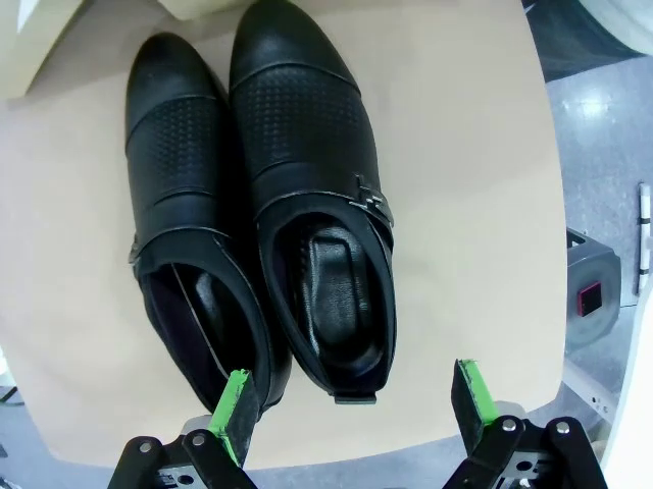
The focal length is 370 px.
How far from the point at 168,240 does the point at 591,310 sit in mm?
985

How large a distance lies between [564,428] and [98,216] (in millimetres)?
331

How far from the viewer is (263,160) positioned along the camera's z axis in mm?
202

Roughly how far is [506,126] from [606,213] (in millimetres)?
1253

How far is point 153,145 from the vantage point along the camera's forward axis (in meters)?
0.211

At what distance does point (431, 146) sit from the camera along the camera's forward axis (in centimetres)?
24.6

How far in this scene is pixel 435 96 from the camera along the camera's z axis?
23.8 centimetres

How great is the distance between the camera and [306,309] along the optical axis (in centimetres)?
19.0

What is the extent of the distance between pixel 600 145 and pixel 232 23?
1.357m

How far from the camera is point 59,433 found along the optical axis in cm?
33.7

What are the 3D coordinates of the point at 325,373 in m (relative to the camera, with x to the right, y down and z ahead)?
(0.006, 0.063, 0.195)

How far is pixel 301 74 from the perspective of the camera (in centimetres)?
20.6

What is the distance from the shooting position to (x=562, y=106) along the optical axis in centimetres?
99.8

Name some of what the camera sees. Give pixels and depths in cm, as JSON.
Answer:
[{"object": "table", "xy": [469, 204], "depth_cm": 25.2}]

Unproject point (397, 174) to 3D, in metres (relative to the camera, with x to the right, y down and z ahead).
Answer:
(0.057, -0.058, 0.252)

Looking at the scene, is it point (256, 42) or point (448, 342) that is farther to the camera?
point (448, 342)
